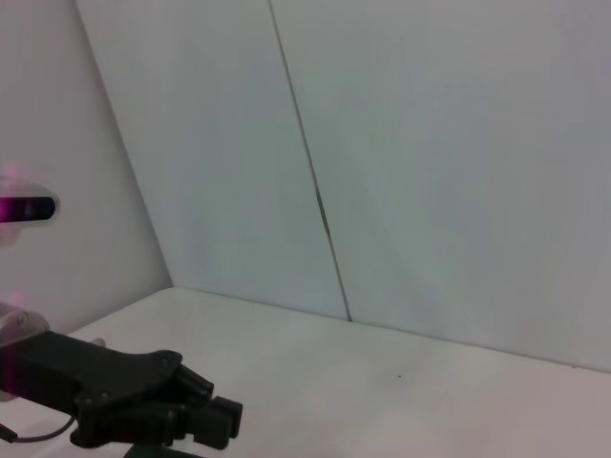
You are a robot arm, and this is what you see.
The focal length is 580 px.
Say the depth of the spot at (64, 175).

approx. 86.7 centimeters

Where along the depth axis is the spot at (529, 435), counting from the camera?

approx. 43.2 centimeters

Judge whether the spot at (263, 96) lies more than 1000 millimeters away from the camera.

nope

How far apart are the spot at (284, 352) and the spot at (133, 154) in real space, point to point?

approx. 43.6 centimeters

